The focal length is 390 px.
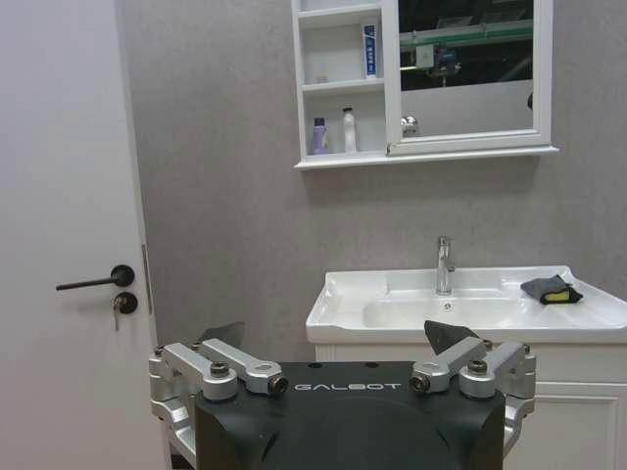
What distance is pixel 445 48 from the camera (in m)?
1.12

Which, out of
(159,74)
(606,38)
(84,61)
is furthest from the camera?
(159,74)

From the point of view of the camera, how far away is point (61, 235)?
0.87 meters

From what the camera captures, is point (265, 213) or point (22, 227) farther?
point (265, 213)

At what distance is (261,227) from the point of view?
1.32 meters

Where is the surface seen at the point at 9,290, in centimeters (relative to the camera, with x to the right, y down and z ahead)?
(-71.0, 11.7, 88.8)

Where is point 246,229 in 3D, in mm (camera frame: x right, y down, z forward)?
(-236, -36, 1331)

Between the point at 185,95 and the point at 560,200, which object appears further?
the point at 185,95

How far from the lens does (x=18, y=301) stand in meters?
0.89

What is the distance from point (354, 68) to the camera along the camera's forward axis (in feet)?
3.89

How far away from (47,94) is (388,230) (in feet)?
3.19

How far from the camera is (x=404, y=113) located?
116.3cm

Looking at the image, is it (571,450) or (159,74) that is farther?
(159,74)

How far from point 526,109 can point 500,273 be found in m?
0.50

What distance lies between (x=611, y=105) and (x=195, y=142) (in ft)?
4.23

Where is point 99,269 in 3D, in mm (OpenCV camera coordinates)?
(-499, 69, 888)

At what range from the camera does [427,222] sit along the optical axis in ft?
4.09

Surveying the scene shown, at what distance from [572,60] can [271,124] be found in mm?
918

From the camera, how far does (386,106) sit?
112.9 centimetres

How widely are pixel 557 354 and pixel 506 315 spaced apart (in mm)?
269

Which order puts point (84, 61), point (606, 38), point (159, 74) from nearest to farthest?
1. point (84, 61)
2. point (606, 38)
3. point (159, 74)

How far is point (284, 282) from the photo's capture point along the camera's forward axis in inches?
52.80

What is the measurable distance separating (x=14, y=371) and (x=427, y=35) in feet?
4.62
